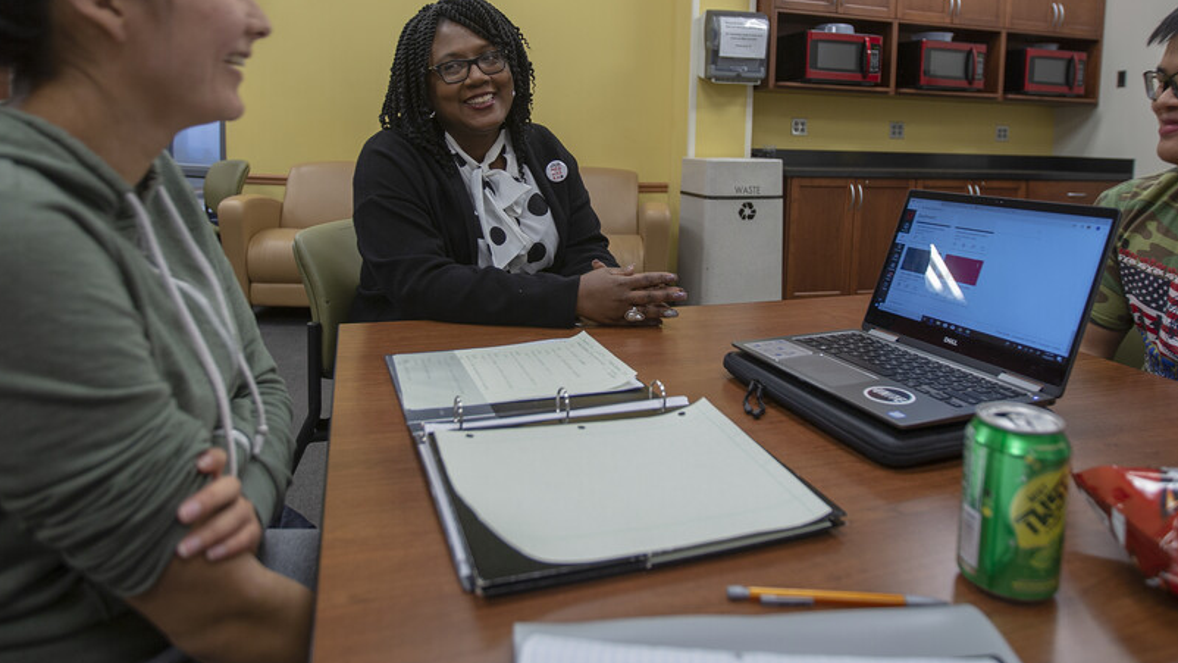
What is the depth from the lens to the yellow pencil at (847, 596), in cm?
54.0
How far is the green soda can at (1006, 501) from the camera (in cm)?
53.5
